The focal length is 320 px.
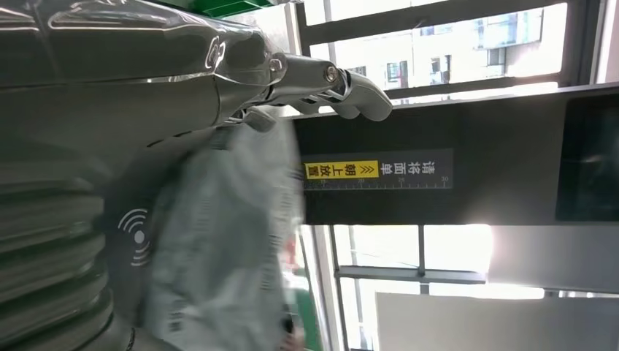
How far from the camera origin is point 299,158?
0.397 meters

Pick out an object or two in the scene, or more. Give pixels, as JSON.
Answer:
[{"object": "package", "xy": [220, 249]}]
